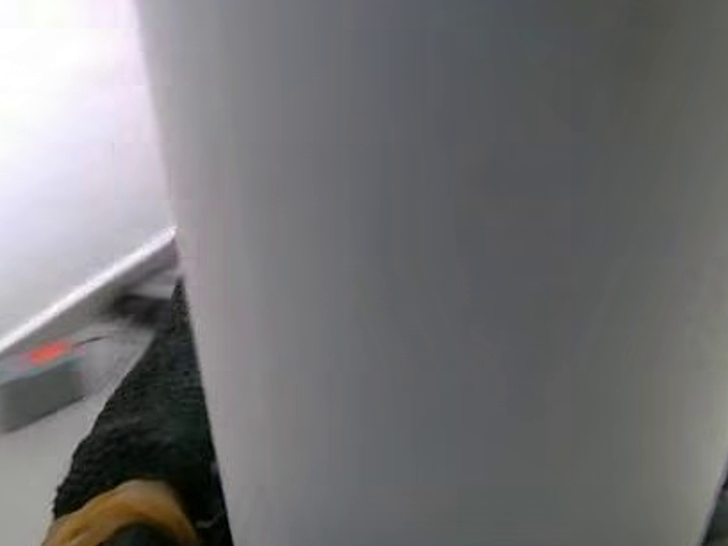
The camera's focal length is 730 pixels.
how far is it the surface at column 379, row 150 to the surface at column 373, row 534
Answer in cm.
It's about 3.3cm.

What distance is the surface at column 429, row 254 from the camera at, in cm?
3.7cm from the camera.

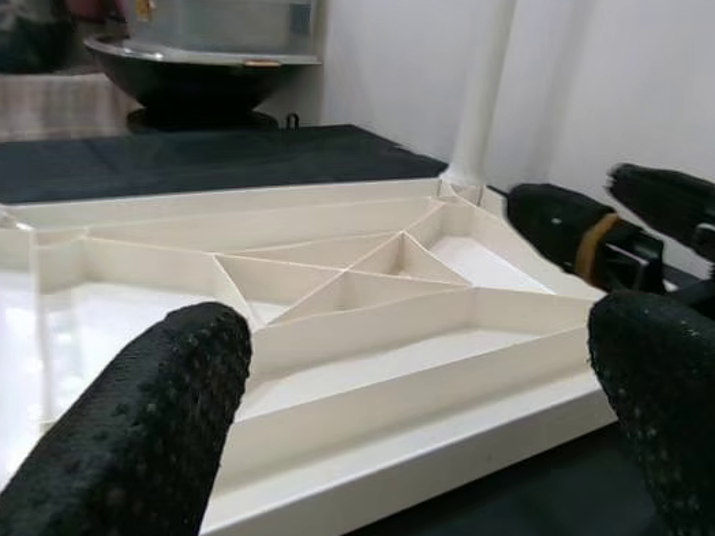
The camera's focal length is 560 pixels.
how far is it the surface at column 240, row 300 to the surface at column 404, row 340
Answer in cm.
It's about 10.3cm.

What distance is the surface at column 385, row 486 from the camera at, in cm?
22.8cm from the camera.

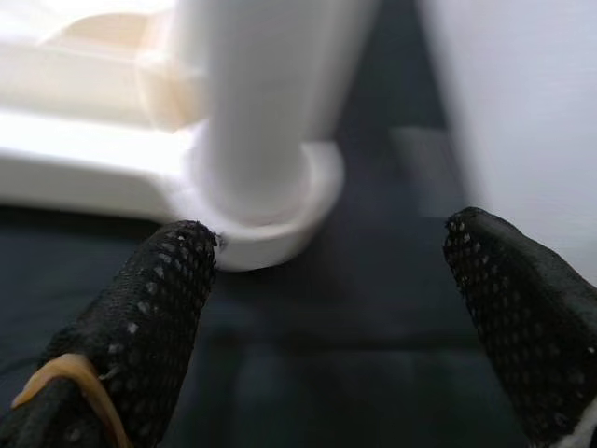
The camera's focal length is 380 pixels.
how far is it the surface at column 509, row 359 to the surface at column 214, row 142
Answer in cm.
It's about 8.3cm.

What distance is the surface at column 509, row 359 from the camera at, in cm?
7.0cm from the camera.

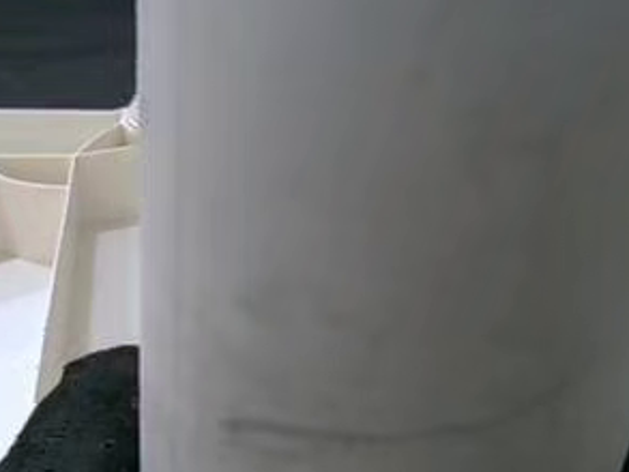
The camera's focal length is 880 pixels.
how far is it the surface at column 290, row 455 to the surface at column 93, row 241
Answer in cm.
It's about 31.2cm.

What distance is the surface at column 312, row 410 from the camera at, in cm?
5.2cm from the camera.

